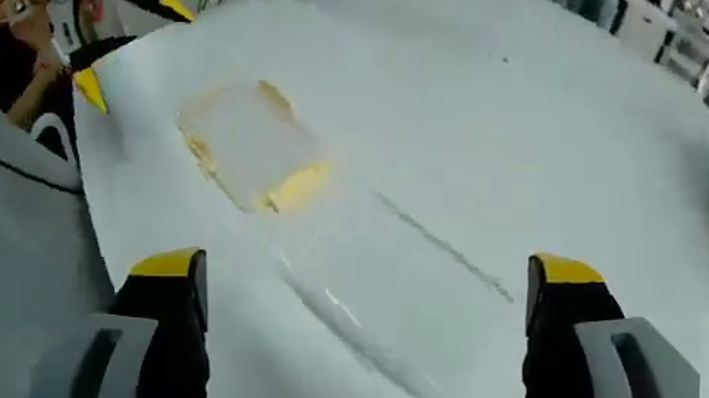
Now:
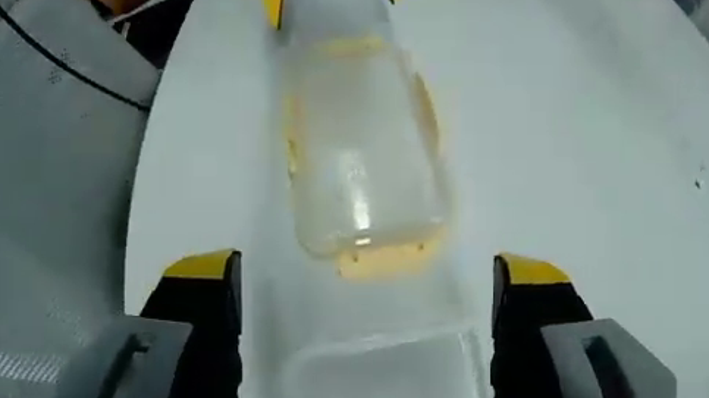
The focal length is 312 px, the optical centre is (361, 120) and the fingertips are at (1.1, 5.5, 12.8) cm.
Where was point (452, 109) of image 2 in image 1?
[293, 96]
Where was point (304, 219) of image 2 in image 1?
[234, 194]
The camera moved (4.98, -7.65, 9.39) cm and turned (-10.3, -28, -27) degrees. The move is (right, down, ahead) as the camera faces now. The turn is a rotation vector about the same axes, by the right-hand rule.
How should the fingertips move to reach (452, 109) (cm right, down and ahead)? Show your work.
In image 1: (293, 96)
Lens distortion: small
With the camera's turn undone = (293, 96) rotated by (10.3, 28, 27) degrees = (478, 45)
Shift in y = 45 - 109 = -64 px
Pixels from centre = 45 - 120 = -75 px
Depth = (focal length * move down - pixels from centre * move ahead) / shift = (312 * (-7.65) - (-75) * 9.39) / (-64) = (-2386.8 - (-704.25)) / (-64) = -1682.55 / (-64) = 26.3 cm
Right of the camera: about 8.0 cm
Down from the camera: about -1.0 cm
Offset = (right, down, depth) - fingertips = (8.0, -1.0, 26.3) - (1.1, 5.5, 12.8) = (6.9, -6.5, 13.5) cm
If I closed now, would that point be between the fingertips? no
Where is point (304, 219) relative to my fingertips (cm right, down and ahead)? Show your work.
In image 1: (234, 194)
Lens distortion: small
With the camera's turn undone = (234, 194) rotated by (10.3, 28, 27) degrees = (384, 109)
Shift in y = 109 - 219 = -110 px
Pixels from centre = 109 - 120 = -11 px
Depth = (focal length * move down - pixels from centre * move ahead) / shift = (312 * (-7.65) - (-11) * 9.39) / (-110) = (-2386.8 - (-103.29)) / (-110) = -2283.51 / (-110) = 20.8 cm
Right of the camera: about -4.0 cm
Down from the camera: about 6.9 cm
Offset = (right, down, depth) - fingertips = (-4.0, 6.9, 20.8) - (1.1, 5.5, 12.8) = (-5.1, 1.4, 8.0) cm
If I closed now, would that point be between the fingertips? no
